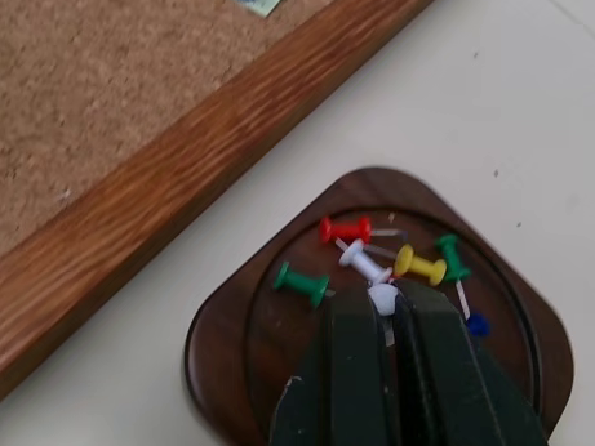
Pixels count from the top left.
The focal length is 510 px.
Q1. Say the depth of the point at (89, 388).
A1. About 0.114 metres from the camera.

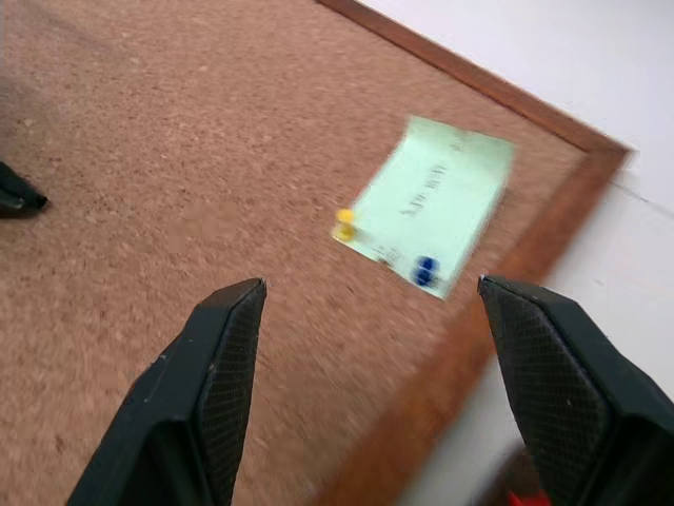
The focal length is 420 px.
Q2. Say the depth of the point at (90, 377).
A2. About 0.130 metres from the camera.

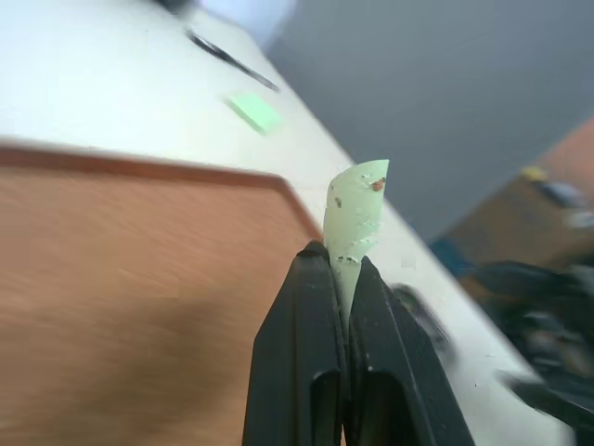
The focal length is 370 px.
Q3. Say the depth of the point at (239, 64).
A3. About 0.560 metres from the camera.

